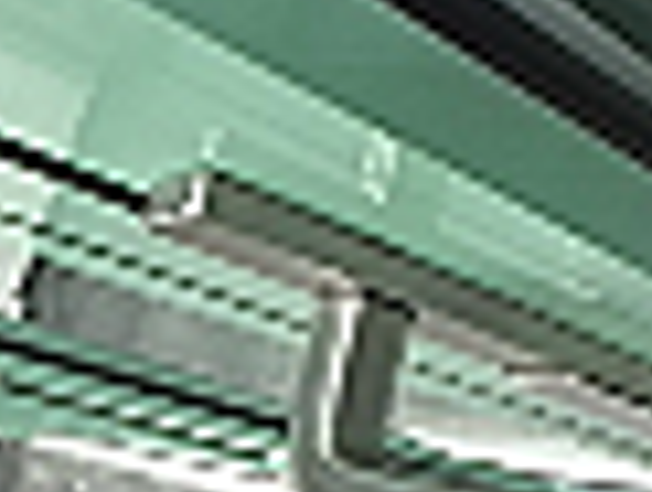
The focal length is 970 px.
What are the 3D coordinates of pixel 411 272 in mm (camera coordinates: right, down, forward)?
(20, 6, 217)

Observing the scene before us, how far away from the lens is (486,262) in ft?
0.666

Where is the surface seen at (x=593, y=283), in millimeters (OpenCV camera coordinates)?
(56, 8, 194)

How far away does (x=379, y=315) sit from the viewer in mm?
221

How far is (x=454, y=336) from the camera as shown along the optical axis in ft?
0.783

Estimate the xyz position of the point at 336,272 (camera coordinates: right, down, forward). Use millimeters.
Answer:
(3, 6, 211)

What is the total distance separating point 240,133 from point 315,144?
1.5cm

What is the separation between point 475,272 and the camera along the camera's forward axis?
0.215 meters

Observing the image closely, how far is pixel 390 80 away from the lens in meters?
0.145

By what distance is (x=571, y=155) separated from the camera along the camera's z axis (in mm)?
161

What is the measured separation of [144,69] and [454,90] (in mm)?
48

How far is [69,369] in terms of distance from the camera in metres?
1.144

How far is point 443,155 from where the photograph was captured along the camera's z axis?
15.2cm

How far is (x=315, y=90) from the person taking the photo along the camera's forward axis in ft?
0.469

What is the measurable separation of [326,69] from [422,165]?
0.025 meters

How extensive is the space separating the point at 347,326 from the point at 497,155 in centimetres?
7.5

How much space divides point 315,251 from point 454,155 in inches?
2.42
